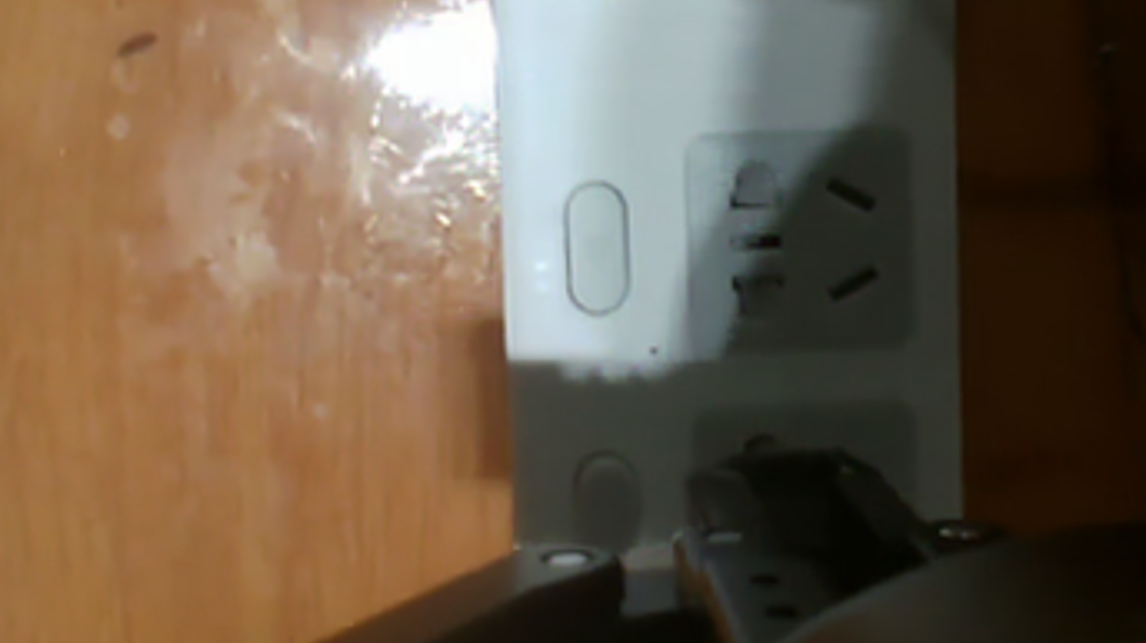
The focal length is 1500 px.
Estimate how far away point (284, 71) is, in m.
0.261
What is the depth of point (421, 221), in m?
0.262
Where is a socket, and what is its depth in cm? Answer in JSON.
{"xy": [797, 194], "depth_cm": 22.7}
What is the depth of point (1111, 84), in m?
0.255
